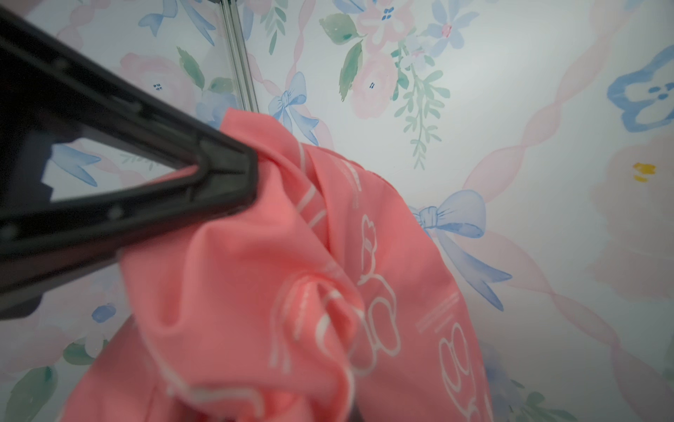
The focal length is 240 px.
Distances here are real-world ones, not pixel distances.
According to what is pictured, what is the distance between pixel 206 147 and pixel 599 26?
0.354m

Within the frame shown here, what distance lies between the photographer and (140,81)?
477mm

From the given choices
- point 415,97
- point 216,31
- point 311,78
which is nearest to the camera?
point 415,97

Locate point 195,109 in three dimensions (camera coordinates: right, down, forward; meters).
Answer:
(-0.288, -0.220, 0.547)

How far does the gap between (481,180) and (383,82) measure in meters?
0.201

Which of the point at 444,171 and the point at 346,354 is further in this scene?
the point at 444,171

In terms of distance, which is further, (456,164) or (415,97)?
(415,97)

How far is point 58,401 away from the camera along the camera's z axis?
0.368m

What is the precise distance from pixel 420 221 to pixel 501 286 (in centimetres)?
12.6

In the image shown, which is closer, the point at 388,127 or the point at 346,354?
the point at 346,354

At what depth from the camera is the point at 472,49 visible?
28.6 cm

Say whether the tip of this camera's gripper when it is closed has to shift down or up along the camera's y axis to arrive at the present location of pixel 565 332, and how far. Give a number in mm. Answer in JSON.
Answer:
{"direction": "down", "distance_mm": 77}

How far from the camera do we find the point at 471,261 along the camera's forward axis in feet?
1.058

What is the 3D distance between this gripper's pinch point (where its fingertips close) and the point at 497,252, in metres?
0.307

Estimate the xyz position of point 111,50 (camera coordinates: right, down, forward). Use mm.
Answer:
(-396, -285, 448)

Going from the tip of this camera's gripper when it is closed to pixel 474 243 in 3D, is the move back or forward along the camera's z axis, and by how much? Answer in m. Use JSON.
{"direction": "forward", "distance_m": 0.223}

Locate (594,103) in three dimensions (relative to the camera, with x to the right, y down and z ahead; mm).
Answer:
(262, -96, 225)

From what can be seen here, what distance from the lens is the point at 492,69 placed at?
27.4cm

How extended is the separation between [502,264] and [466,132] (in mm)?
164

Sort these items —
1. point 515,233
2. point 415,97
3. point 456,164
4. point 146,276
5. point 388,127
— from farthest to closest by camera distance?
1. point 388,127
2. point 415,97
3. point 456,164
4. point 515,233
5. point 146,276

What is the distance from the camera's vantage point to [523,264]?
282mm

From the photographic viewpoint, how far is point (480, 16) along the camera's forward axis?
276mm

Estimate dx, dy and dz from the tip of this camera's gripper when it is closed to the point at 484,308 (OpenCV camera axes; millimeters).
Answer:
(226, 74, 226)

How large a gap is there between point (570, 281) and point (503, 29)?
27.0 centimetres

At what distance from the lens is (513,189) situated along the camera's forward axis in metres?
0.279

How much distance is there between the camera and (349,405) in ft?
0.202

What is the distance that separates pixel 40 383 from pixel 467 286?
65.2 centimetres
